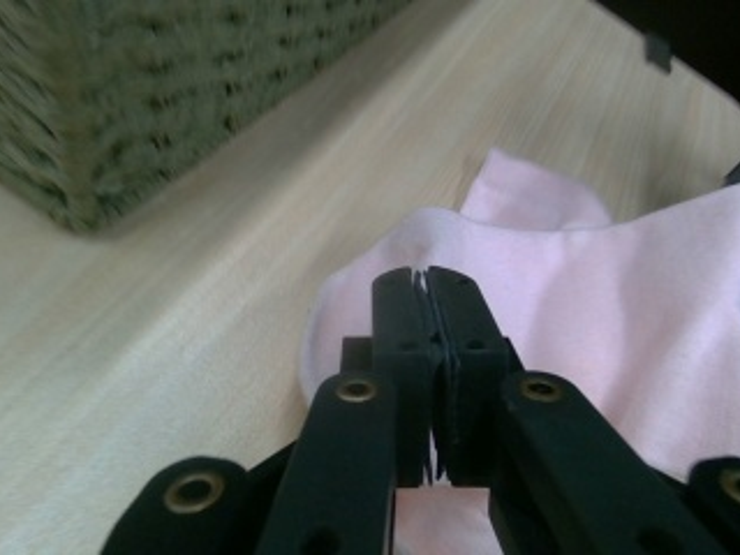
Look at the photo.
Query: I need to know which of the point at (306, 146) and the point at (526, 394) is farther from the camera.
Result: The point at (306, 146)
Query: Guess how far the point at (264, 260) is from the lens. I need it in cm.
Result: 15.1 centimeters
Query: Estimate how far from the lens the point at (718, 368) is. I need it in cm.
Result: 9.4 centimeters
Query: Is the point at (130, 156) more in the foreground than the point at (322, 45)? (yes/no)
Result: Yes
